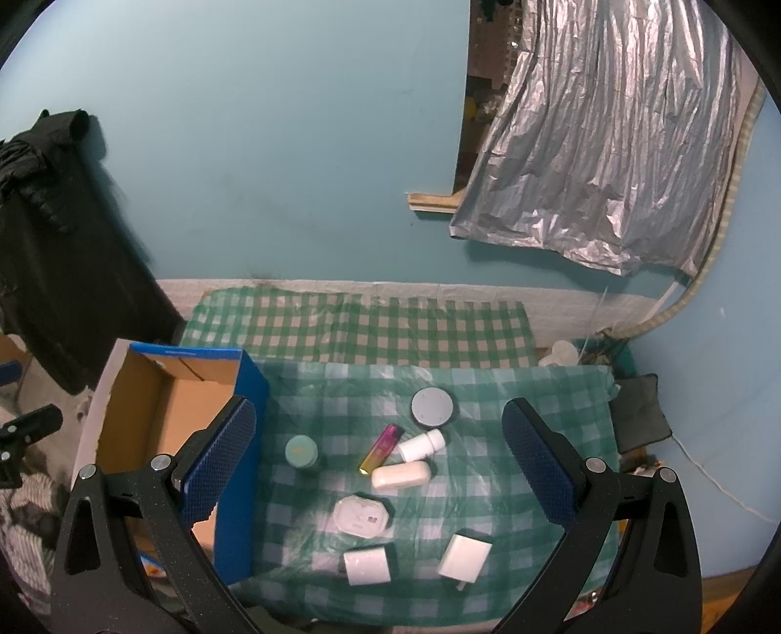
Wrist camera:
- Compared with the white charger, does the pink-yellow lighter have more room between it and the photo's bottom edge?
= yes
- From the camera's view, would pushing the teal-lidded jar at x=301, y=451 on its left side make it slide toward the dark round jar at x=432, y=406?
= yes
